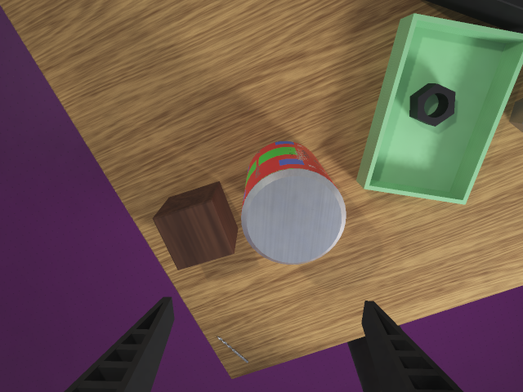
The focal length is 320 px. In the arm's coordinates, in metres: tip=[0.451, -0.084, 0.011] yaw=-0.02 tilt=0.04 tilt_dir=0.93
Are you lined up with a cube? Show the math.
Cube: at (197, 226)
Going straight down, the gripper lands at: (265, 225)
Error right in the image: about -0.058 m
Error up in the image: about -0.027 m
Image right, in the arm's axes = (cos(yaw), sin(yaw)) = (cos(-0.02), sin(-0.02)) = (1.000, -0.020)
Image up, in the arm's axes = (-sin(yaw), cos(yaw)) = (0.020, 1.000)
Move = error right * image right + error up * image up = -0.058 * (1.000, -0.020) + (-0.027) * (0.020, 1.000) = (-0.059, -0.026) m
New position = tip + move = (0.451, -0.084) + (-0.059, -0.026) = (0.392, -0.110) m
Length of the move = sqrt((-0.059)^2 + (-0.026)^2) = 0.064 m
Lined up (within 0.02 m)? 0.064 >= 0.02, so no
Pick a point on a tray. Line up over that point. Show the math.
Tray: at (458, 138)
Going straight down, the gripper lands at: (265, 225)
Error right in the image: about 0.188 m
Error up in the image: about 0.043 m
Image right, in the arm's axes = (cos(yaw), sin(yaw)) = (cos(-0.02), sin(-0.02)) = (1.000, -0.020)
Image up, in the arm's axes = (-sin(yaw), cos(yaw)) = (0.020, 1.000)
Move = error right * image right + error up * image up = 0.188 * (1.000, -0.020) + 0.043 * (0.020, 1.000) = (0.189, 0.039) m
New position = tip + move = (0.451, -0.084) + (0.189, 0.039) = (0.640, -0.045) m
Length of the move = sqrt(0.189^2 + 0.039^2) = 0.193 m
Lined up before moving (within 0.02 m)? 0.193 >= 0.02, so no
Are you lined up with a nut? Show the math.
Nut: at (442, 106)
Going straight down, the gripper lands at: (265, 225)
Error right in the image: about 0.162 m
Error up in the image: about 0.072 m
Image right, in the arm's axes = (cos(yaw), sin(yaw)) = (cos(-0.02), sin(-0.02)) = (1.000, -0.020)
Image up, in the arm's axes = (-sin(yaw), cos(yaw)) = (0.020, 1.000)
Move = error right * image right + error up * image up = 0.162 * (1.000, -0.020) + 0.072 * (0.020, 1.000) = (0.163, 0.069) m
New position = tip + move = (0.451, -0.084) + (0.163, 0.069) = (0.614, -0.015) m
Length of the move = sqrt(0.163^2 + 0.069^2) = 0.177 m
Lined up (within 0.02 m)? 0.177 >= 0.02, so no
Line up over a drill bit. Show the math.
Drill bit: at (233, 349)
Going straight down, the gripper lands at: (265, 225)
Error right in the image: about -0.037 m
Error up in the image: about -0.223 m
Image right, in the arm's axes = (cos(yaw), sin(yaw)) = (cos(-0.02), sin(-0.02)) = (1.000, -0.020)
Image up, in the arm's axes = (-sin(yaw), cos(yaw)) = (0.020, 1.000)
Move = error right * image right + error up * image up = -0.037 * (1.000, -0.020) + (-0.223) * (0.020, 1.000) = (-0.041, -0.222) m
New position = tip + move = (0.451, -0.084) + (-0.041, -0.222) = (0.410, -0.306) m
Length of the move = sqrt((-0.041)^2 + (-0.222)^2) = 0.226 m
Lined up before moving (within 0.02 m)? 0.226 >= 0.02, so no
